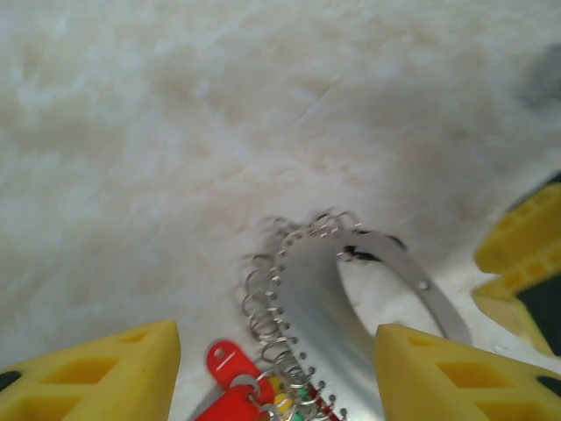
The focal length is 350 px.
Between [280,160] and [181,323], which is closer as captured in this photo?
[181,323]

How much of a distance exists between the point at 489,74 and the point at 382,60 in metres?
0.127

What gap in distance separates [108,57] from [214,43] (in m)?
0.095

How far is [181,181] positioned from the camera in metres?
0.256

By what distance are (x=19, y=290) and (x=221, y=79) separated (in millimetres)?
221

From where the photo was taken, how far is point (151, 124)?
0.273 metres

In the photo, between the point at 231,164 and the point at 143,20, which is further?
the point at 143,20

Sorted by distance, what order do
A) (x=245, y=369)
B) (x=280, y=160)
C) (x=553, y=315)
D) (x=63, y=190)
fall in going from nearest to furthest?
1. (x=553, y=315)
2. (x=245, y=369)
3. (x=63, y=190)
4. (x=280, y=160)

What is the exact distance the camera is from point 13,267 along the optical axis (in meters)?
0.211

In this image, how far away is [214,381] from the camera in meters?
0.203

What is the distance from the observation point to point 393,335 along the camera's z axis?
0.082 meters

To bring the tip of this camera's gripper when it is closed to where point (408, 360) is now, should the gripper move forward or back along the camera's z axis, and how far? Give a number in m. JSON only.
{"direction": "back", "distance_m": 0.021}

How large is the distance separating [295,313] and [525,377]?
17.1 centimetres

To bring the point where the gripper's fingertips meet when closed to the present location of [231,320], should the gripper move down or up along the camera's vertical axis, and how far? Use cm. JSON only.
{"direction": "down", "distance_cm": 3.4}

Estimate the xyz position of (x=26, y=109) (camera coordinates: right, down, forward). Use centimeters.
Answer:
(-18.9, -8.0, 26.0)

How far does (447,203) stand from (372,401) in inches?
6.69

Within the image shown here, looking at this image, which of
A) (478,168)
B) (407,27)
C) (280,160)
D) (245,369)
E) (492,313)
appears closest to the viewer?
(492,313)

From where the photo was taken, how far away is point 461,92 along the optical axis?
354mm

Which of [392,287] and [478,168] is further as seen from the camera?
[478,168]

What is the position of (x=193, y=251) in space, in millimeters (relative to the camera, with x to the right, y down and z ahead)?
(-55, 26, 235)

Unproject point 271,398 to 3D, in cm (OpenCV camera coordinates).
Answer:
(-0.2, 10.5, 19.4)

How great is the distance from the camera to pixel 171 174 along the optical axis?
25.7 centimetres

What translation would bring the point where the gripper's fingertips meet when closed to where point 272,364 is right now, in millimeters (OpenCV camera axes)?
(-2, 59, 119)

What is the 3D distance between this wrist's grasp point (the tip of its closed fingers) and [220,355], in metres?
0.129

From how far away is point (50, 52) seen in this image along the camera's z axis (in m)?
0.287

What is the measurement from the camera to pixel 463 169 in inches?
12.13

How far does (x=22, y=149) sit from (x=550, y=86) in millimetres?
520
